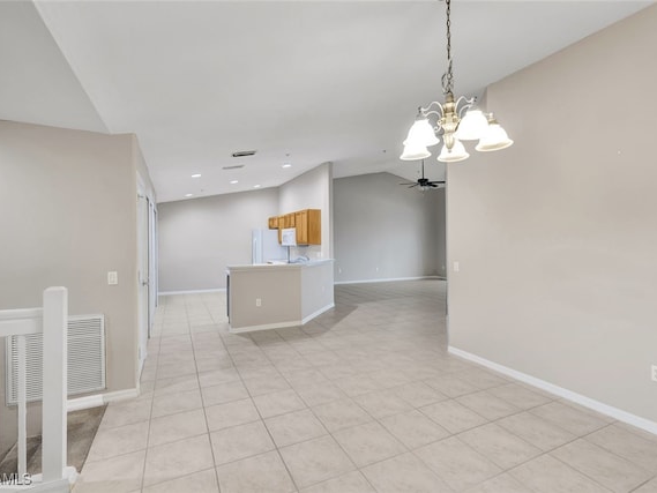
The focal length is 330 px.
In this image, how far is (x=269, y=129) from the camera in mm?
4051

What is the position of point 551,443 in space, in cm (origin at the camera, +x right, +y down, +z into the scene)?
(147, 130, 224)

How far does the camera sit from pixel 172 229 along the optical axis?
8.84 metres

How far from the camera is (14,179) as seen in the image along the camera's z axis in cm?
276

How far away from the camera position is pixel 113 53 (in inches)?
77.9

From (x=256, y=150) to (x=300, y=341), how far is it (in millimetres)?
2849

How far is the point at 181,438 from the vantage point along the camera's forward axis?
2.33m

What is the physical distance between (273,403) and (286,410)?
0.59 feet

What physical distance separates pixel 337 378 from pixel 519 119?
3055 mm

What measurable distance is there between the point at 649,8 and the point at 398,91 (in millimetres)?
1824

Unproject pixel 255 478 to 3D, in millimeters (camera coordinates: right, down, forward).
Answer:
(-422, 1342, 1922)

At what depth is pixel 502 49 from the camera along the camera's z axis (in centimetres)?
275

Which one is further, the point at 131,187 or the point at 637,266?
the point at 131,187

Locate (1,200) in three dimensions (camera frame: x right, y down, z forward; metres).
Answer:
(-2.73, -0.38, 2.73)

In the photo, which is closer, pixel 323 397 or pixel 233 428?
pixel 233 428

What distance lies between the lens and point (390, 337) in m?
4.74

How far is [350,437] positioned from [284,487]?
0.62 metres

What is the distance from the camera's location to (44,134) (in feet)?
9.29

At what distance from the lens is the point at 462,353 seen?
388 centimetres

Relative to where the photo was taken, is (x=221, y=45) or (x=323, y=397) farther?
(x=323, y=397)

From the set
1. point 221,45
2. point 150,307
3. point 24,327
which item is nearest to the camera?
point 24,327

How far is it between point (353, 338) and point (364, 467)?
270cm

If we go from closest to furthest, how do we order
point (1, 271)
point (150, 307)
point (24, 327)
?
point (24, 327)
point (1, 271)
point (150, 307)
